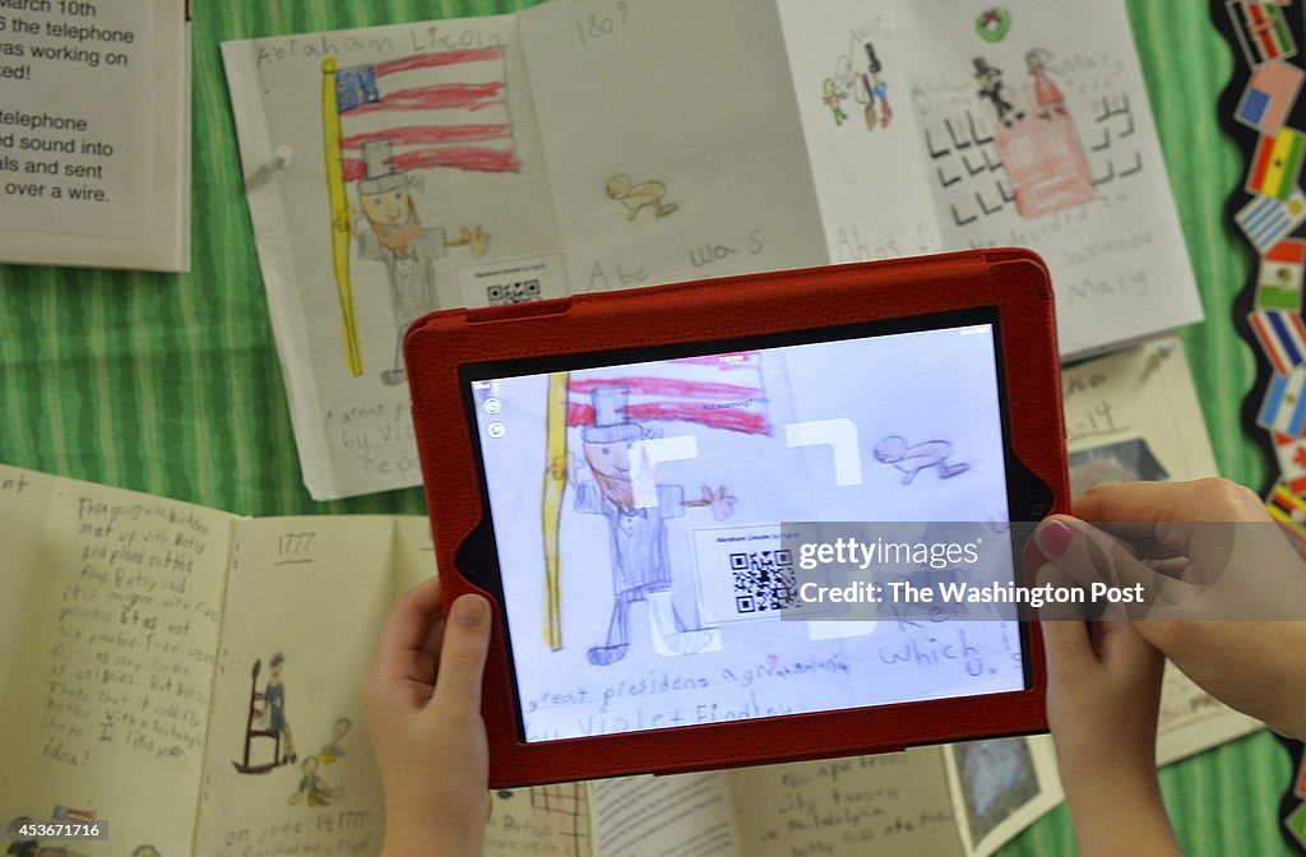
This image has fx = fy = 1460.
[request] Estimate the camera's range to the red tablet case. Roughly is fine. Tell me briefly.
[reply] 0.47 m.
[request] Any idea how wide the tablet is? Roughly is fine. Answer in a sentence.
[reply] I'd say 0.21 m.
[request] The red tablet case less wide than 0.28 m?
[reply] Yep.
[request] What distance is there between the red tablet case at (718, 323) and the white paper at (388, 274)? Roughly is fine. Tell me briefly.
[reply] About 0.20 m, straight-line.
